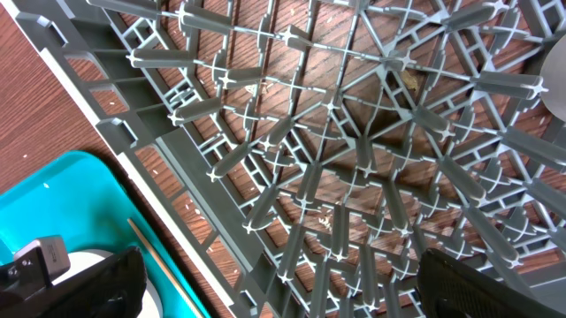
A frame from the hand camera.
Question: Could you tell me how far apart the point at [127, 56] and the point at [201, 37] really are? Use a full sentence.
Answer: From the point at [127, 56] to the point at [201, 37] it is 3.0 in.

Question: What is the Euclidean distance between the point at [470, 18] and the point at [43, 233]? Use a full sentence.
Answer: Measured in 3D, the distance from the point at [470, 18] to the point at [43, 233] is 22.7 in.

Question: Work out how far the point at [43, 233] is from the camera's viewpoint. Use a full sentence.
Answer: The depth of the point at [43, 233] is 16.9 in.

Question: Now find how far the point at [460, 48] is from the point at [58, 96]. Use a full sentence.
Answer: In the real scene, the point at [58, 96] and the point at [460, 48] are separated by 17.1 in, point to point.

